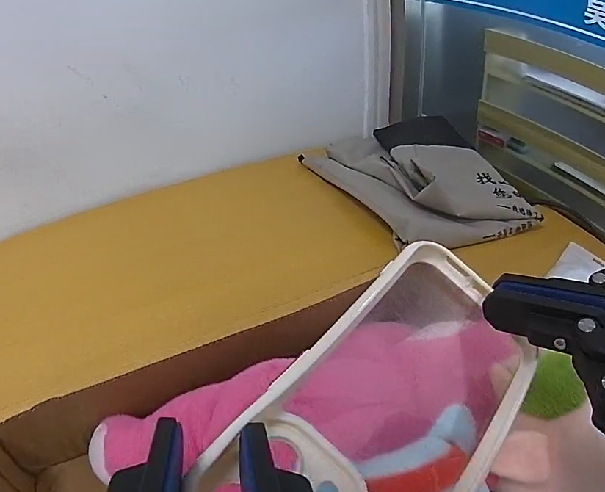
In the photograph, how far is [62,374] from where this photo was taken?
0.427 m

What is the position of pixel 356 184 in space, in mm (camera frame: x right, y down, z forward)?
(92, -102, 746)

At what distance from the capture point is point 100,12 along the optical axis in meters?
0.599

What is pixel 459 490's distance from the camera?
0.130 m

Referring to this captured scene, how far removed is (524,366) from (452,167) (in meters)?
0.647

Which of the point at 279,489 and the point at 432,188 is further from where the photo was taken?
the point at 432,188

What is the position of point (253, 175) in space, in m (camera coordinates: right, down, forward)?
(-0.089, -0.133, 0.841)

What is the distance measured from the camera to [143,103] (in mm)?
717

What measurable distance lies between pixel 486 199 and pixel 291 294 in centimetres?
39.3

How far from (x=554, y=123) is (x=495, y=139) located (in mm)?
160

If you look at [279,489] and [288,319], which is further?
[288,319]

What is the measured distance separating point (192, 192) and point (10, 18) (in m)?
0.441

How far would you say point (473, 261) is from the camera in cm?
63.3

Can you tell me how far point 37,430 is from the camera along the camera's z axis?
29.4cm

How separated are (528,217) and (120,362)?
2.168ft

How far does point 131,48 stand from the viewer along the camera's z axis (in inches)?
25.94

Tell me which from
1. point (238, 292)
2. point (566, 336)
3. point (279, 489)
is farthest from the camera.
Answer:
point (238, 292)

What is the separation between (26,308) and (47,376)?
0.467 feet

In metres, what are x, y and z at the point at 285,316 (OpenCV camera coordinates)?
(-0.015, 0.061, 0.389)

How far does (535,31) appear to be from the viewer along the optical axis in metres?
0.710

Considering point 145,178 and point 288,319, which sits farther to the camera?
point 145,178

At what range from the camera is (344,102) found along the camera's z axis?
962mm

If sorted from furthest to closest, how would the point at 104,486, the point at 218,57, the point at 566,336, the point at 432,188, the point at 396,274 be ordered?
the point at 218,57
the point at 432,188
the point at 104,486
the point at 396,274
the point at 566,336
